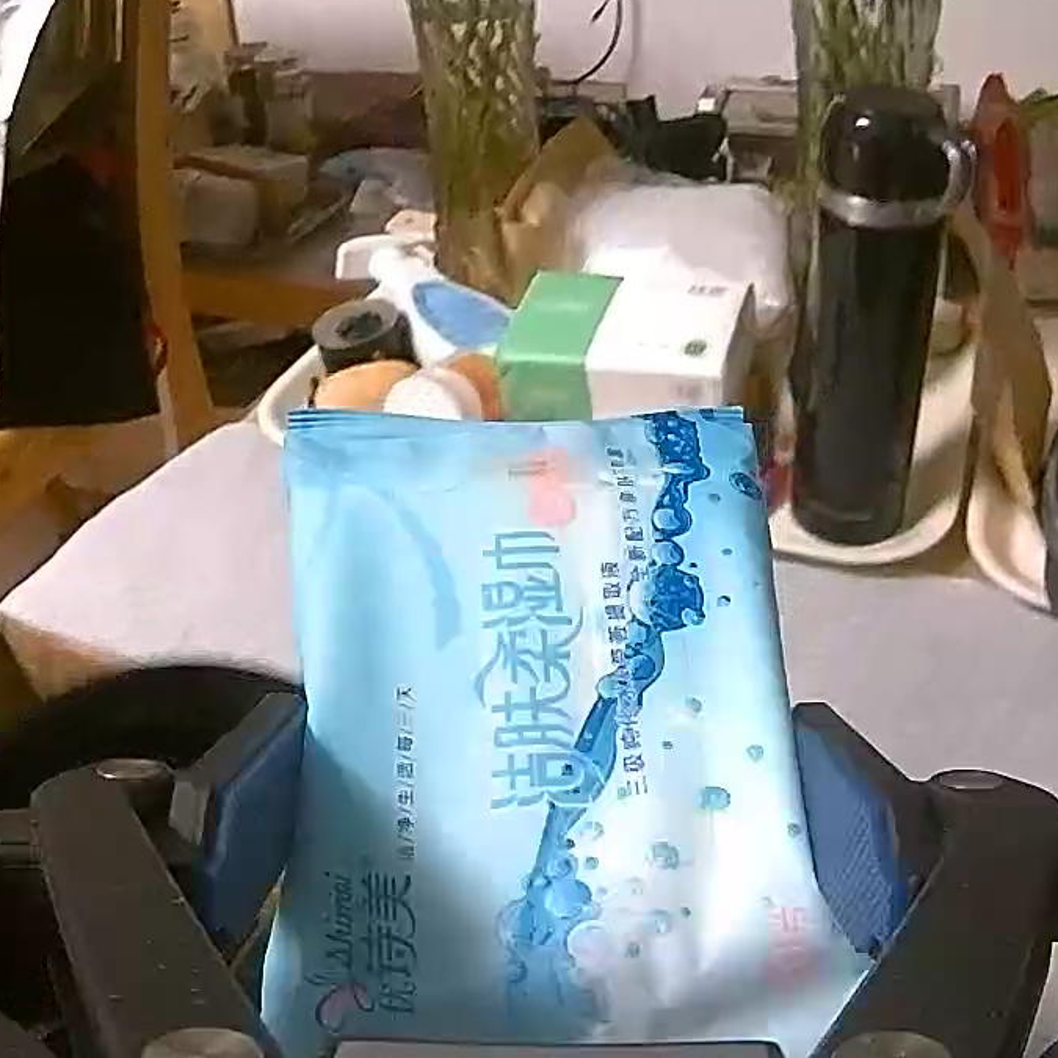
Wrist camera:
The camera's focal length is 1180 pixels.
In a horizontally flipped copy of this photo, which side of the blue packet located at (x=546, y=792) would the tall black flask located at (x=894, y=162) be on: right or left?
Left
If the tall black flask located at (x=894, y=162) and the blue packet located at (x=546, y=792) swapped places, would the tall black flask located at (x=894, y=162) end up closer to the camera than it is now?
Yes
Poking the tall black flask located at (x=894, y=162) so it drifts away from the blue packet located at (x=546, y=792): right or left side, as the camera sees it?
Left
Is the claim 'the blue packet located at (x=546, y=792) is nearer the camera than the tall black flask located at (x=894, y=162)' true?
Yes
